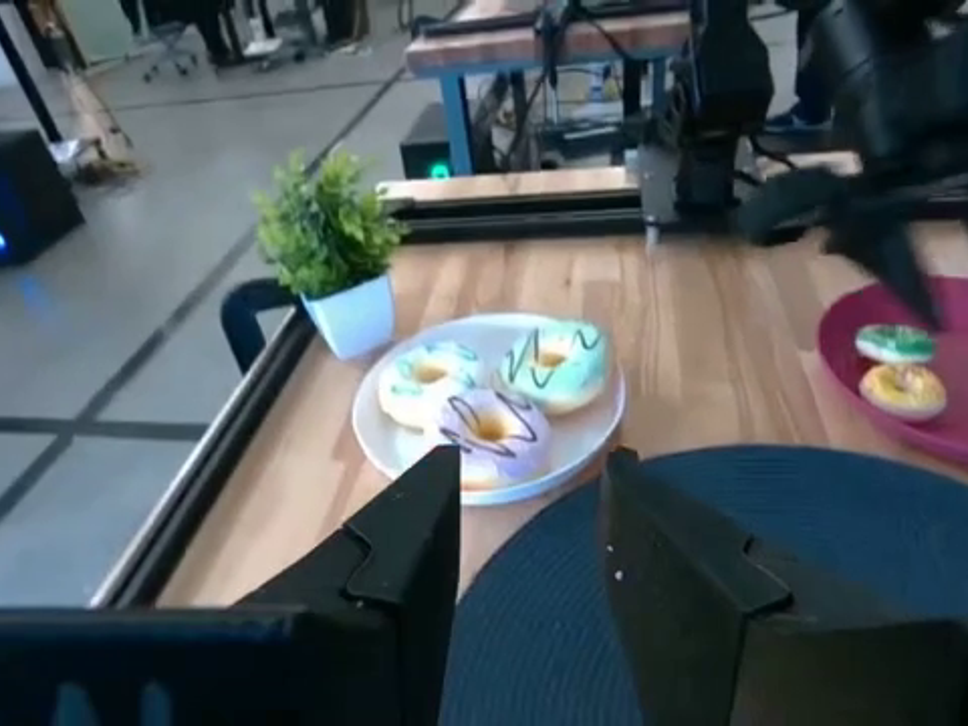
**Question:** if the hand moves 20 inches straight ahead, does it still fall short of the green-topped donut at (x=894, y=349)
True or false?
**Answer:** false

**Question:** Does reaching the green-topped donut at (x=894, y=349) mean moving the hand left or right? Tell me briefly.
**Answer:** Should be right.

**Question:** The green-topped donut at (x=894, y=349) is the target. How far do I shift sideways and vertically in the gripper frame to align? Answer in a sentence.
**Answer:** Move the gripper 10.8 inches right and 3.3 inches down.

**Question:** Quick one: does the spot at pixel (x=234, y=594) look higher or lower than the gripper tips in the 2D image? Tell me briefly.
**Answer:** The spot at pixel (x=234, y=594) is lower in the 2D image.

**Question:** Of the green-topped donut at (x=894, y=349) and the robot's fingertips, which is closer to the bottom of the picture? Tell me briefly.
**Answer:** The robot's fingertips are closer to the bottom edge than the green-topped donut at (x=894, y=349).

